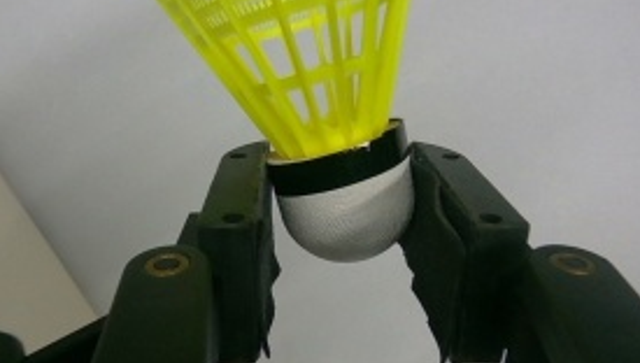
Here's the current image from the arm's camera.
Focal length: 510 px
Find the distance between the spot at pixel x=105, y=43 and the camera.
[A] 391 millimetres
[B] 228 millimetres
[B] 228 millimetres
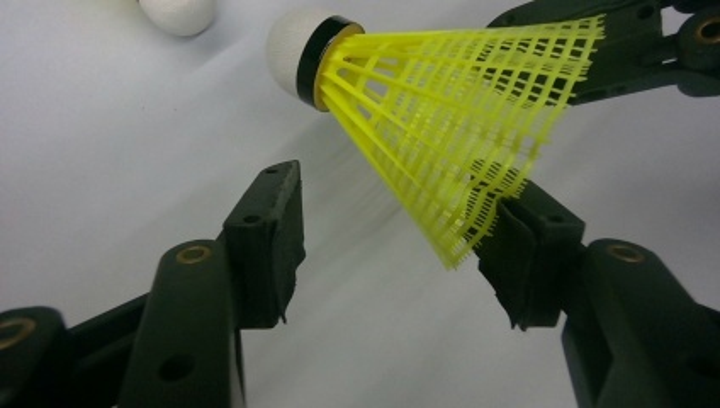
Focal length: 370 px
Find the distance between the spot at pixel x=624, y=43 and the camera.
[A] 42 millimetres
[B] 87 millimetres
[B] 87 millimetres
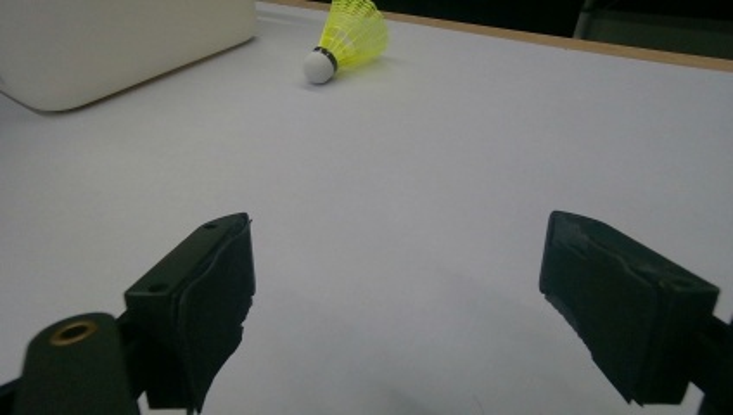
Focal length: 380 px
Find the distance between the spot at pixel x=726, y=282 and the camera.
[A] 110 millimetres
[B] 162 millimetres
[B] 162 millimetres
